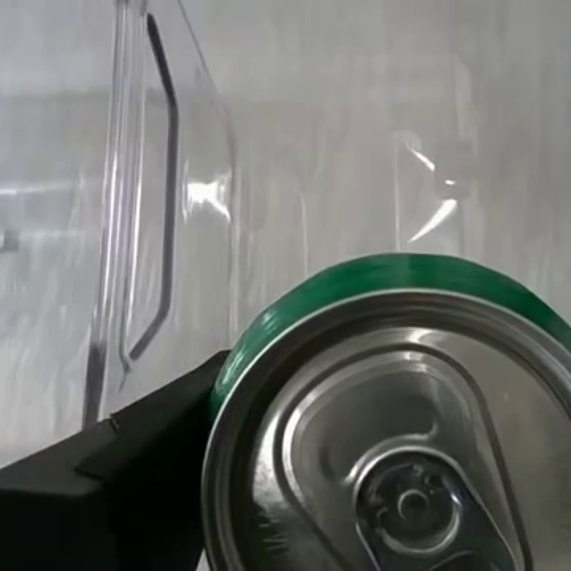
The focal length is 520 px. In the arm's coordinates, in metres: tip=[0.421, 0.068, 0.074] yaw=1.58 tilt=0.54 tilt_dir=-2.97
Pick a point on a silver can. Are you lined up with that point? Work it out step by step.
Silver can: at (417, 451)
Spot straight below the gripper: (407, 379)
Offset right in the picture ≈ 0.002 m
Offset up in the picture ≈ -0.010 m
Picture right, in the arm's axes = (cos(yaw), sin(yaw)) = (cos(1.58), sin(1.58)) = (-0.009, 1.000)
Picture up, in the arm's axes = (-sin(yaw), cos(yaw)) = (-1.000, -0.009)
Move = offset right × picture right + offset up × picture up = 0.002 × (-0.009, 1.000) + (-0.010) × (-1.000, -0.009) = (0.010, 0.002) m
New position = tip + move = (0.421, 0.068) + (0.010, 0.002) = (0.431, 0.070) m
Length of the move = √(0.010² + 0.002²) = 0.010 m
Lined up (within 0.02 m)? 0.010 < 0.02, so yes
